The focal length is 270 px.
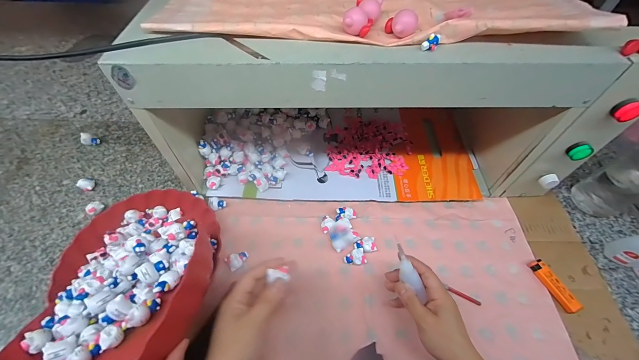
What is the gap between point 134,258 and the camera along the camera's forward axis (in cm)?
33.4

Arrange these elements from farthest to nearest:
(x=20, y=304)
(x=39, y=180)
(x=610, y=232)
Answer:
(x=39, y=180)
(x=610, y=232)
(x=20, y=304)

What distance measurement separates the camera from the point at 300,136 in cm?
59.2

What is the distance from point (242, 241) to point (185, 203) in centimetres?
12.4

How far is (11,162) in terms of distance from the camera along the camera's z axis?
57.7 centimetres

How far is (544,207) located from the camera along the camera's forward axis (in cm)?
51.1

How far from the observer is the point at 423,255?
455 mm

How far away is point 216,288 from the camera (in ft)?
1.380

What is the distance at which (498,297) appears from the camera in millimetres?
413

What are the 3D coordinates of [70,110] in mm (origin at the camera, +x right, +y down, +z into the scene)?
(-613, -170, 665)

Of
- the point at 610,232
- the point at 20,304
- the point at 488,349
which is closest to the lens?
the point at 488,349

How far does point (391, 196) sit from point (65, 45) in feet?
3.477

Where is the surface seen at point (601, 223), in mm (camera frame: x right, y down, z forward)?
(516, 80, 495)

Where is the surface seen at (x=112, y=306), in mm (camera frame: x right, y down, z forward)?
(-222, 136, 289)

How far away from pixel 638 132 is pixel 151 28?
3.102 ft

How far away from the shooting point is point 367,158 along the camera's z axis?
1.854 ft

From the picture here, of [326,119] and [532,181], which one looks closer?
[532,181]

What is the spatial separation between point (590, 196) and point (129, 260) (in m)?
0.775

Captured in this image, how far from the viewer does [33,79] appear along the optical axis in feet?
2.392

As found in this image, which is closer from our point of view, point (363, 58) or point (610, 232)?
point (363, 58)

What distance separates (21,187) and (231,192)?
428 mm

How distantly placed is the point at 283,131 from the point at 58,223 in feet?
1.484
